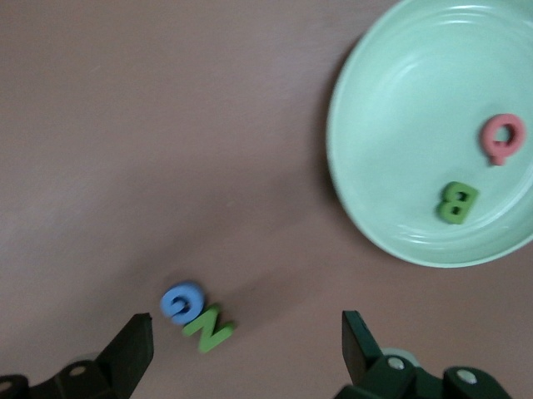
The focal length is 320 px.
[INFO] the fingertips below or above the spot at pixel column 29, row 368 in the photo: above
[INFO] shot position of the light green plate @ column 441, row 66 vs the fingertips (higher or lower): higher
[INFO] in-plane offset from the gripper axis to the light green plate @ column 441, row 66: 14 centimetres right, 15 centimetres up
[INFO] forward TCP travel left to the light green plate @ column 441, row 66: 9 centimetres
